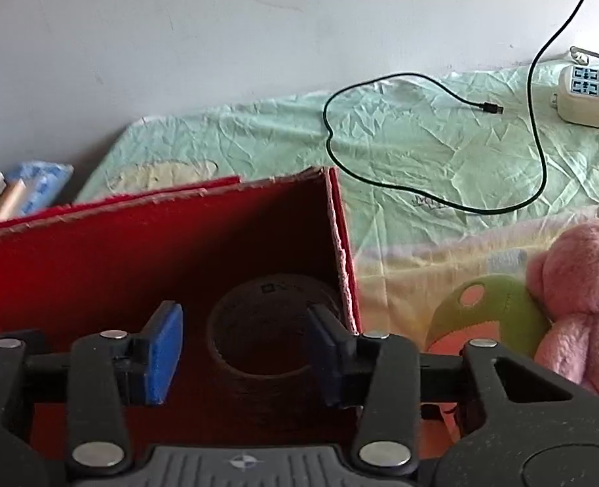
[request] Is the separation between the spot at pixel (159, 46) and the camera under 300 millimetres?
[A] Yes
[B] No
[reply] B
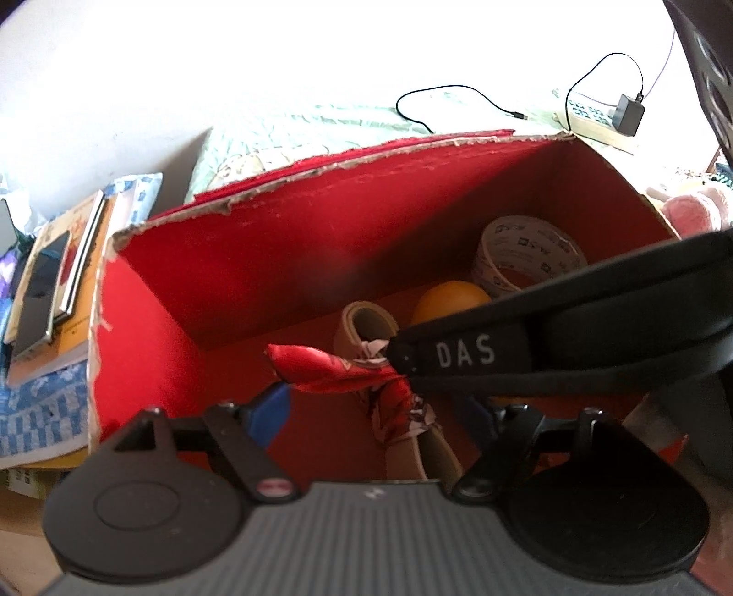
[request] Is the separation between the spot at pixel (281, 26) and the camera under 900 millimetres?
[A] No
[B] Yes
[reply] B
